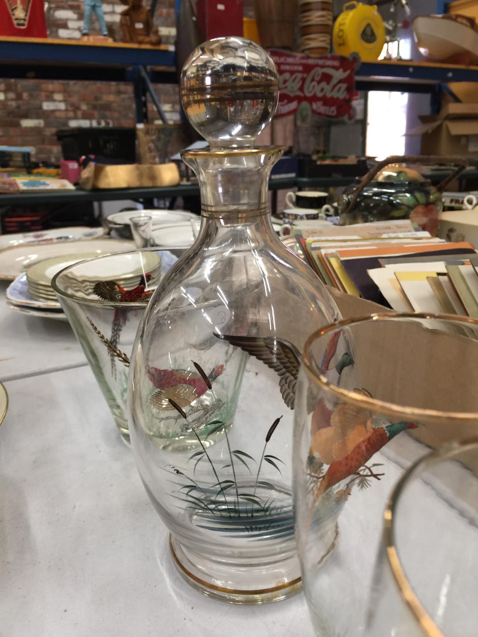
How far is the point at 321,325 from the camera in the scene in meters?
0.23

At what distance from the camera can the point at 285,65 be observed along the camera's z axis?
1.85 metres

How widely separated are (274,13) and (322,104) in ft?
1.18

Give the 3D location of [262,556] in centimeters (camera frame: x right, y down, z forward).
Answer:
(1, 10, 23)

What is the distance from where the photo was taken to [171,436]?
0.77 feet

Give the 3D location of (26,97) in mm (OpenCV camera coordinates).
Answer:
(-1225, -1275, 3039)

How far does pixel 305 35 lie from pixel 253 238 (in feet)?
6.88

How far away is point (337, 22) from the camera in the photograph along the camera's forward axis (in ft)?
6.73

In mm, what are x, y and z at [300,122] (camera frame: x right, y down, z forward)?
(238, -760, 2035)

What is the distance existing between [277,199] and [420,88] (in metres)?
1.00

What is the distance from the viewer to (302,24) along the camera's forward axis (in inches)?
79.8

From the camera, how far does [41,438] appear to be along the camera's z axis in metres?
0.37

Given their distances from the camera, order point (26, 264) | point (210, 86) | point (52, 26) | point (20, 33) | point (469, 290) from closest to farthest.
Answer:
1. point (210, 86)
2. point (469, 290)
3. point (26, 264)
4. point (20, 33)
5. point (52, 26)

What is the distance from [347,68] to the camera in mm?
1965

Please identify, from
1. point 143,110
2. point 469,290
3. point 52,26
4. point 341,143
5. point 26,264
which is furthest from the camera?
point 341,143

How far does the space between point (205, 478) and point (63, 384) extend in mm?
257

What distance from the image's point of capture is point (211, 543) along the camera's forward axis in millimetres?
222

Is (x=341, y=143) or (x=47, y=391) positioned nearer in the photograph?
(x=47, y=391)

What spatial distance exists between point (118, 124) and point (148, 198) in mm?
1761

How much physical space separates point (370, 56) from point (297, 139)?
418 millimetres

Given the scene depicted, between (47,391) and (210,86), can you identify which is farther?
(47,391)

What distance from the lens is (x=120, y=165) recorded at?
5.35 feet

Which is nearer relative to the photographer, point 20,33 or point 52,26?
point 20,33
